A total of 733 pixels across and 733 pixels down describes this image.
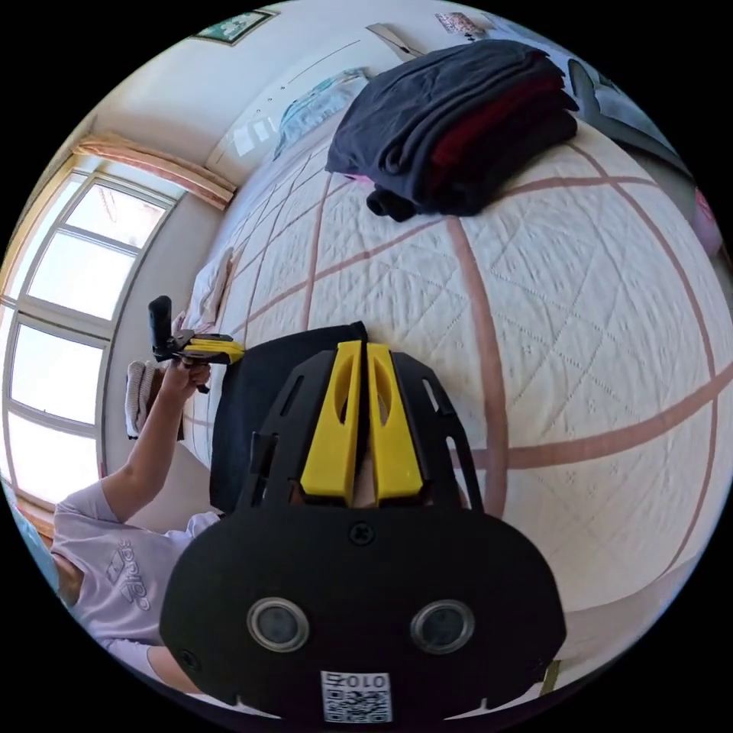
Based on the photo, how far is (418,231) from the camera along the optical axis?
0.173 meters

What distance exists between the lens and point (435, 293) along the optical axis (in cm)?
15.1

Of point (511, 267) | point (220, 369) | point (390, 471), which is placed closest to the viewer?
point (390, 471)

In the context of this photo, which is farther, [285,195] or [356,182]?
[285,195]

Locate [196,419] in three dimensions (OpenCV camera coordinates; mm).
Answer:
(-501, 133, 502)

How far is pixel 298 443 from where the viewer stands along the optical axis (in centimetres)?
6.9

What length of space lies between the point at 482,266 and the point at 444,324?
0.053 m

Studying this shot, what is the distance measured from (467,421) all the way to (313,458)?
9.5cm

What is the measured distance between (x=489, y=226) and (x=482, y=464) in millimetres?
172

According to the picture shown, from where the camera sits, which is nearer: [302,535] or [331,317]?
[302,535]

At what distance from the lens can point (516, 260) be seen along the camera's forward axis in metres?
0.115

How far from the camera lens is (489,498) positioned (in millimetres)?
101

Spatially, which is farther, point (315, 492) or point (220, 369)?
point (220, 369)

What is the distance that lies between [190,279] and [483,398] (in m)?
1.889

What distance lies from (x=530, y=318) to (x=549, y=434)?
0.070 m

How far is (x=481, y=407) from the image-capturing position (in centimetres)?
11.7

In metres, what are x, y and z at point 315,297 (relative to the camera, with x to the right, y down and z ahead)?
(-0.062, -0.092, 0.244)

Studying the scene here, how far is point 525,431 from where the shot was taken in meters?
0.098

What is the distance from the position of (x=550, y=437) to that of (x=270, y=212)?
0.743 meters

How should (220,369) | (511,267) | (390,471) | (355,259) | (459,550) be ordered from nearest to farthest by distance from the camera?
(459,550)
(390,471)
(511,267)
(355,259)
(220,369)

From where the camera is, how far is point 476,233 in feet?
0.445

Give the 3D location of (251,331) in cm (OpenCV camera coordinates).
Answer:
(-20.3, -7.4, 33.9)

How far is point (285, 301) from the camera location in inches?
11.29
